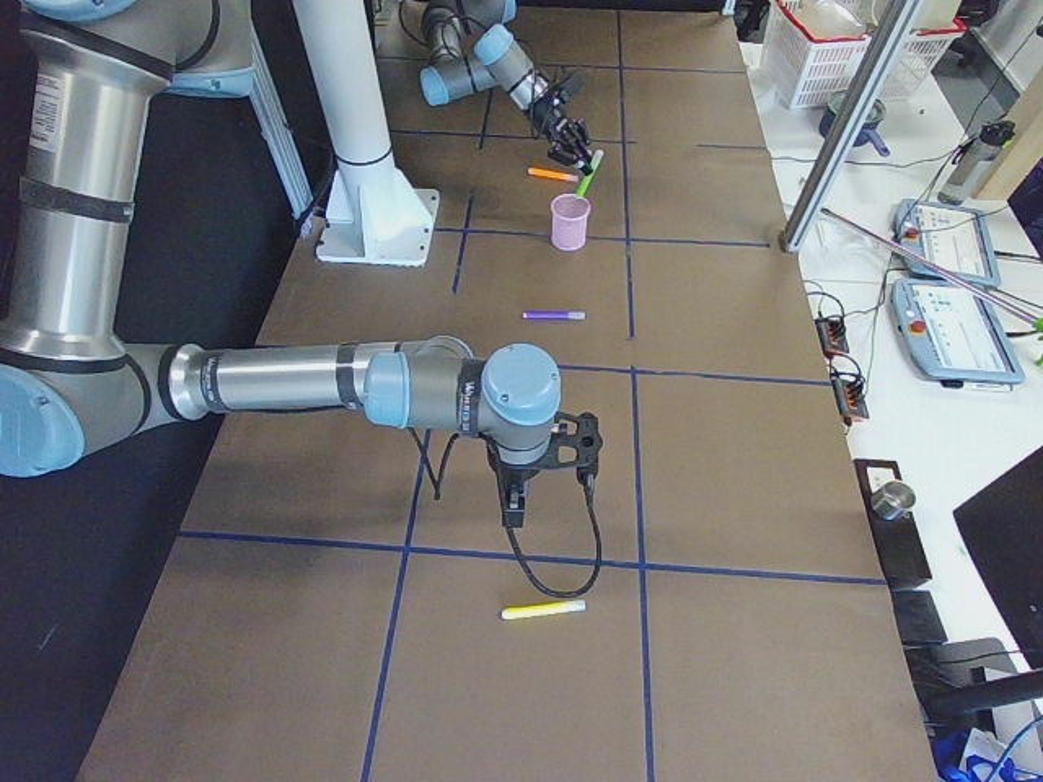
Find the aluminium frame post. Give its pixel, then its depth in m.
(866, 83), 1.102 m
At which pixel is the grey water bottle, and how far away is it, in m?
(973, 160), 1.572 m
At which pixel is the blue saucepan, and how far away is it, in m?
(836, 103), 1.206 m
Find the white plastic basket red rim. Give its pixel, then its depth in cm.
(814, 51), 180.7 cm
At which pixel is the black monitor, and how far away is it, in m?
(1003, 523), 0.905 m
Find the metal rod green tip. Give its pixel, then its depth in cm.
(963, 282), 146.6 cm
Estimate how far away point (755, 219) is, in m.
1.511
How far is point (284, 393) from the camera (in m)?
0.720
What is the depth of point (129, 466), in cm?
104.2
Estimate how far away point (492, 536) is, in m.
1.033
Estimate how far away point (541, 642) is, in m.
0.936
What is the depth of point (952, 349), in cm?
137.0
